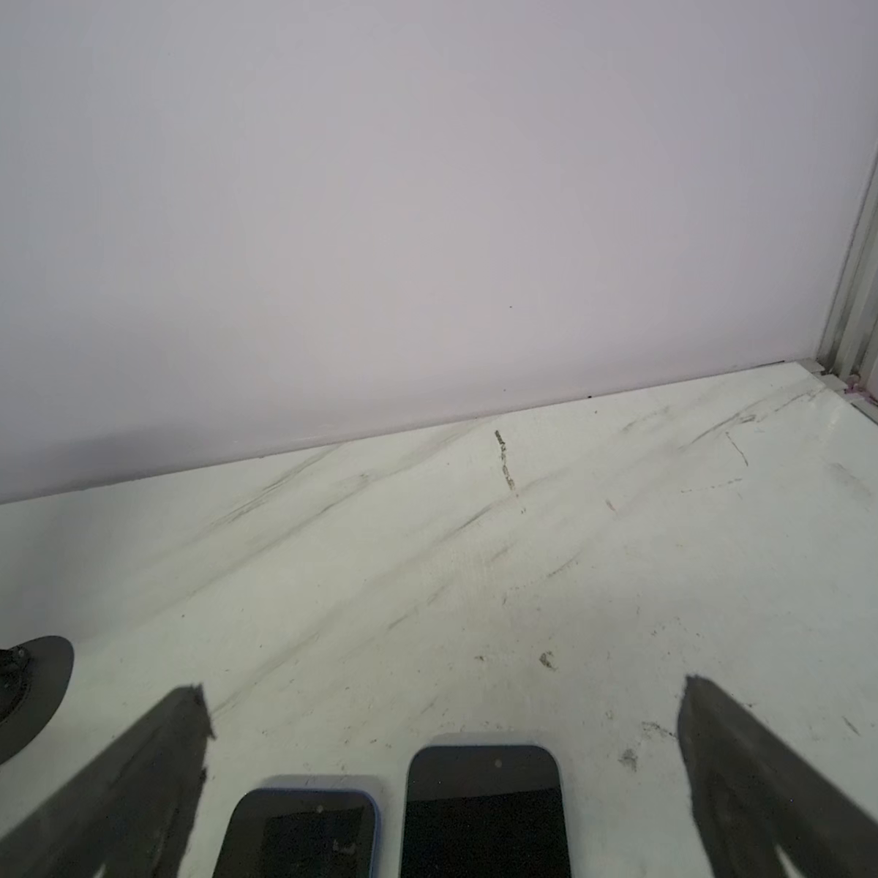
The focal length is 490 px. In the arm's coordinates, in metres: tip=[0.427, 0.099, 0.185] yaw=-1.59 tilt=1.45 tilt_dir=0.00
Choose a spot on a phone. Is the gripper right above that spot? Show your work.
Phone: pixel (484, 815)
Going straight down, the gripper lands: below the image
Offset right in the image ≈ -0.005 m
Offset up in the image ≈ 0.039 m
Image right, in the arm's axes = (cos(yaw), sin(yaw)) = (cos(-1.59), sin(-1.59)) = (-0.019, -1.000)
Image up, in the arm's axes = (-sin(yaw), cos(yaw)) = (1.000, -0.019)
Move = offset right * image right + offset up * image up = -0.005 * (-0.019, -1.000) + 0.039 * (1.000, -0.019) = (0.039, 0.004) m
Goal = tip + move = (0.427, 0.099) + (0.039, 0.004) = (0.466, 0.103) m
Length of the move = sqrt(0.039^2 + 0.004^2) = 0.039 m
Lined up (within 0.02 m)? 0.039 >= 0.02, so no
